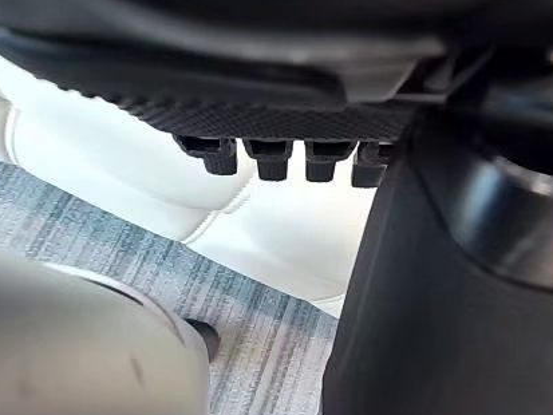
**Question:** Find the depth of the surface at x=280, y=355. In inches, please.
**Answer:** 24.8 in.

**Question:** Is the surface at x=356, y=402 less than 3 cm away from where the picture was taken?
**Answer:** Nope.

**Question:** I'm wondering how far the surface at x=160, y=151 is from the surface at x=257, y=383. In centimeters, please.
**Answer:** 43.1 cm.

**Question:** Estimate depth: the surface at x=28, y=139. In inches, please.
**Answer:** 15.1 in.

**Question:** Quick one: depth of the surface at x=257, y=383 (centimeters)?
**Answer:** 60.7 cm.

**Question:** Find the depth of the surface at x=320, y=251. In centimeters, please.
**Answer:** 33.5 cm.

